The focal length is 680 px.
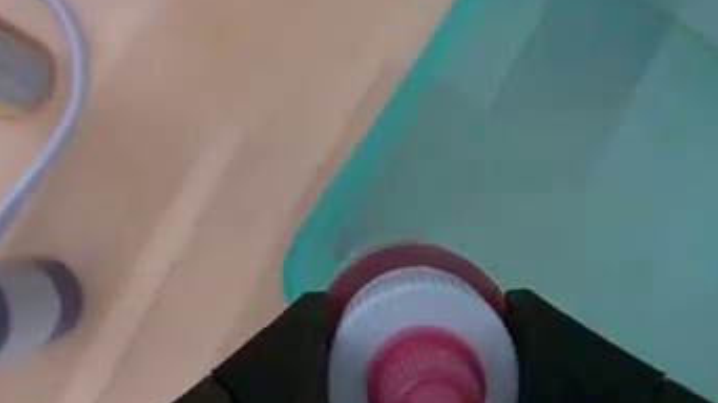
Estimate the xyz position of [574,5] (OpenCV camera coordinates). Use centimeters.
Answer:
(8.7, -7.9, 27.4)

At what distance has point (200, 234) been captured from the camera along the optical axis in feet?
0.88

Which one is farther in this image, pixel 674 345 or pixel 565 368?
pixel 674 345

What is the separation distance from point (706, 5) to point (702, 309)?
0.403 ft

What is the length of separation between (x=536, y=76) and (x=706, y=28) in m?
0.07

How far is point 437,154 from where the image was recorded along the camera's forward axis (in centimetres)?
27.1

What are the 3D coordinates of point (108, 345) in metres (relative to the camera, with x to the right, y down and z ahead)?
(-0.099, 0.057, 0.266)

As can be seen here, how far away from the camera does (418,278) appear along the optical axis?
0.09 meters

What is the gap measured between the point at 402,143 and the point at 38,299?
0.14 m

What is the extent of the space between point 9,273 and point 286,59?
0.420 feet

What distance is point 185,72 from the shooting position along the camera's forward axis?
271 millimetres

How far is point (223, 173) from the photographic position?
270 mm

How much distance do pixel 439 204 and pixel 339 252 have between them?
0.04 m

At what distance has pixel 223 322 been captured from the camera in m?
0.27

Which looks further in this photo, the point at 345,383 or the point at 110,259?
the point at 110,259

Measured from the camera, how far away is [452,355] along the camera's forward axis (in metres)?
0.08

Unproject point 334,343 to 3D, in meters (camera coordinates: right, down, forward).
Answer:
(-0.003, 0.019, 0.090)

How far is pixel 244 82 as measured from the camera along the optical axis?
271 millimetres

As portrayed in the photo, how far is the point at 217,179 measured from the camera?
0.27 metres

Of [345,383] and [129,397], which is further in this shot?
[129,397]

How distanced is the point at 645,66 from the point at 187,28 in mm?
184
